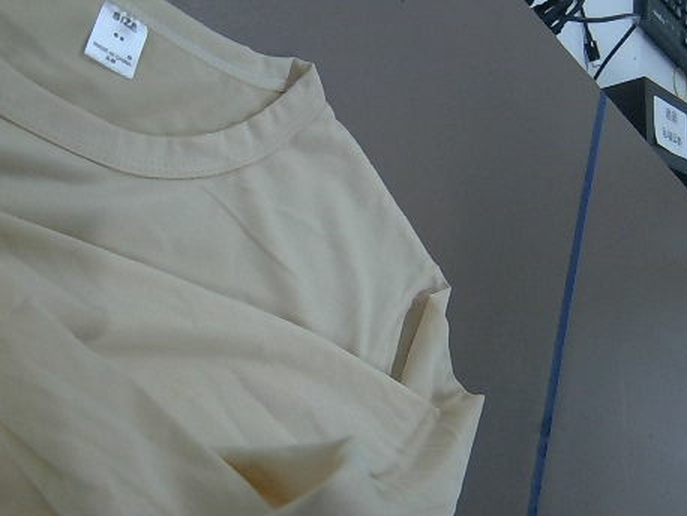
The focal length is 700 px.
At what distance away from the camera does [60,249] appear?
9.88 inches

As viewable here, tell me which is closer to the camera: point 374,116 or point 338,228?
point 338,228

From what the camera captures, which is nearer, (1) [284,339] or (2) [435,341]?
(1) [284,339]

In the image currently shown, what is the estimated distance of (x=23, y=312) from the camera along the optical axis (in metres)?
0.219

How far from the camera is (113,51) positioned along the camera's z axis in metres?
0.277

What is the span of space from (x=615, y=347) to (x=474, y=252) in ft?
0.602

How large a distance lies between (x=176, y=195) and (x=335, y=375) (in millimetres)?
113

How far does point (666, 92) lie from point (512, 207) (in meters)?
0.374

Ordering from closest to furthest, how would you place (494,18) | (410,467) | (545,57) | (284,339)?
(284,339) < (410,467) < (494,18) < (545,57)

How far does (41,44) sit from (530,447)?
362 millimetres

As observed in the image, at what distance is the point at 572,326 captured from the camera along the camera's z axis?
1.632 ft

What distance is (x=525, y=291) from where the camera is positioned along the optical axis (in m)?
0.461

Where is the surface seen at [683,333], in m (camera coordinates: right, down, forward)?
(0.302, 0.068, 0.626)

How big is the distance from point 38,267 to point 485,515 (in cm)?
29.5

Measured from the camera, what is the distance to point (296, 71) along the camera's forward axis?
338 millimetres

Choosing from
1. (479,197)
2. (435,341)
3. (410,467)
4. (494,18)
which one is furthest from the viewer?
(494,18)

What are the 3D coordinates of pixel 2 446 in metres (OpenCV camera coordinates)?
(-0.107, 0.059, 0.212)

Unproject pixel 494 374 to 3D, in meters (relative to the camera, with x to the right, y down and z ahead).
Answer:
(0.093, 0.072, 0.430)

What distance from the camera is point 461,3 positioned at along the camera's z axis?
0.440 m

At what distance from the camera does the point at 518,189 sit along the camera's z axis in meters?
0.466

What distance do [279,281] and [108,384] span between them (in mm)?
117

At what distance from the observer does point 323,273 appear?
0.340 metres
